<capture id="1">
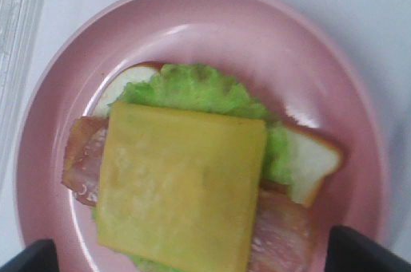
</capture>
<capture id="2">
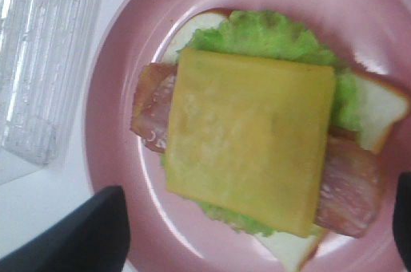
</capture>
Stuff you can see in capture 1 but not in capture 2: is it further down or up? up
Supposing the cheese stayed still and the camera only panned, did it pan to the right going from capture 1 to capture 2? no
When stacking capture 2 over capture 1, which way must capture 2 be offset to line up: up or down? down
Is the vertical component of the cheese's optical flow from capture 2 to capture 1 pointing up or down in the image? down
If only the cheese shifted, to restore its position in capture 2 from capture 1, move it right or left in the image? right
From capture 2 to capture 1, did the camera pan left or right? right
